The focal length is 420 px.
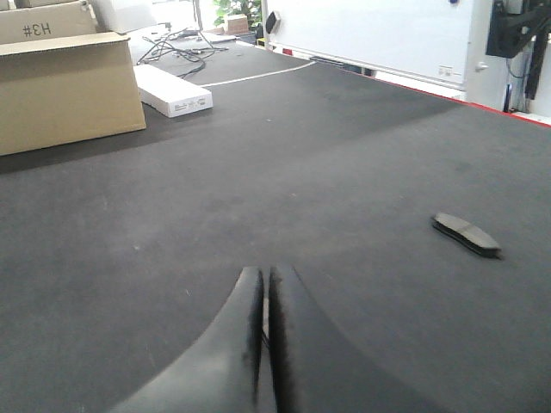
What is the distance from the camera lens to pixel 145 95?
1.307m

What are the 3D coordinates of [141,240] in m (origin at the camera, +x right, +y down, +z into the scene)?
(-0.191, 0.081, 0.656)

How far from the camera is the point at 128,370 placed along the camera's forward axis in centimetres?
44.4

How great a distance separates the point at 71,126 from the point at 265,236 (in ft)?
2.180

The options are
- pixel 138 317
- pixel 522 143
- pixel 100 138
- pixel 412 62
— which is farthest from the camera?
pixel 412 62

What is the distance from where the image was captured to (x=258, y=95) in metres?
1.343

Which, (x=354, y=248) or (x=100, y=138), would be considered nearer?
(x=354, y=248)

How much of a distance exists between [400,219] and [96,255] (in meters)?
0.459

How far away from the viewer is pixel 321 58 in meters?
1.726

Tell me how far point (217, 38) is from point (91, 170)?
69.64 inches

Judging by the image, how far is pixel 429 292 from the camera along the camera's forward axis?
0.511 m

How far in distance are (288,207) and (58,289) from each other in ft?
1.174

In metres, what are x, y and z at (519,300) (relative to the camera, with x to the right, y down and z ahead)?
(0.290, 0.129, 0.491)

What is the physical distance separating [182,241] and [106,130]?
22.20 inches

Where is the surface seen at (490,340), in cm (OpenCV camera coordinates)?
(23.3, 15.9, 44.6)

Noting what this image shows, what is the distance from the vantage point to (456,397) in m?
0.394

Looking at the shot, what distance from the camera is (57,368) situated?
0.453 m

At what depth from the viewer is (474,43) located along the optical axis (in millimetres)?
1090

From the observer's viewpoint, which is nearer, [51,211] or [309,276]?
[309,276]

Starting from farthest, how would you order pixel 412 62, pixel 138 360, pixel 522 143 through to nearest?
pixel 412 62
pixel 522 143
pixel 138 360

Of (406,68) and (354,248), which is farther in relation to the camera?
(406,68)

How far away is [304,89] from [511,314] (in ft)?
3.291

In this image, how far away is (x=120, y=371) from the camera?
0.444 m
